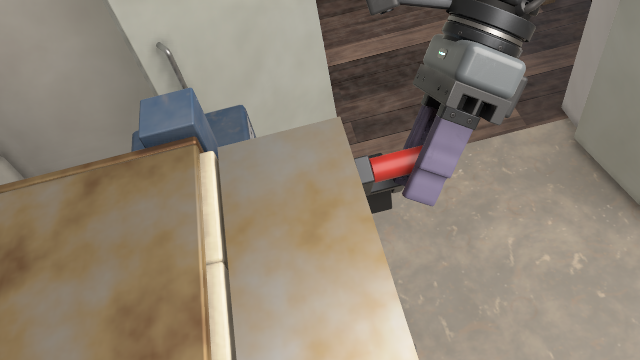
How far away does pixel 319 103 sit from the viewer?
173.3 centimetres

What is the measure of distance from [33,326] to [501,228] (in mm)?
1962

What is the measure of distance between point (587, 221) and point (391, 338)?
6.577 ft

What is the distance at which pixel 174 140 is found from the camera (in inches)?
15.44

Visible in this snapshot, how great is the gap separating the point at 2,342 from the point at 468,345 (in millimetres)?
1710

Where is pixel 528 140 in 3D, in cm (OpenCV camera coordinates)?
(94.0, -17.8, 230.1)

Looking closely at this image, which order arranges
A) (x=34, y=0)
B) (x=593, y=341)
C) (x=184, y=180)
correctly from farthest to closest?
(x=593, y=341) → (x=34, y=0) → (x=184, y=180)

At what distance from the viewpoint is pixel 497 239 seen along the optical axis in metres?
2.02

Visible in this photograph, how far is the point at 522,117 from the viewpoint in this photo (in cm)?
239.1

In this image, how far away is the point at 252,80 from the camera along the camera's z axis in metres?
1.47

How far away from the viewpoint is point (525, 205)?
2096 mm

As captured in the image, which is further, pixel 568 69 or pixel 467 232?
pixel 568 69

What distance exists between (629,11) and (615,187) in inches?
28.49

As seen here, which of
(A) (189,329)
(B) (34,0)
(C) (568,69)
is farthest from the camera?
(C) (568,69)

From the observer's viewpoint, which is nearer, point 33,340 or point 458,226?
point 33,340

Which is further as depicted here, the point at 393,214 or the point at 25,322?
the point at 393,214

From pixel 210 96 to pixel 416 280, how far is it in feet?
3.53

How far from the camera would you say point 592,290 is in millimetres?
1836

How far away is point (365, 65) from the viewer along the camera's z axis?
2796 millimetres

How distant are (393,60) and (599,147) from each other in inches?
44.78

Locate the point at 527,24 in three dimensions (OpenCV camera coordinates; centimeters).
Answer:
(15.5, -11.6, 38.1)

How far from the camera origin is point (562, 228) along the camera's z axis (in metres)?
2.01

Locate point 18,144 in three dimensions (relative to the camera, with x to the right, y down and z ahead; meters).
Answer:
(-1.050, -0.124, 1.779)
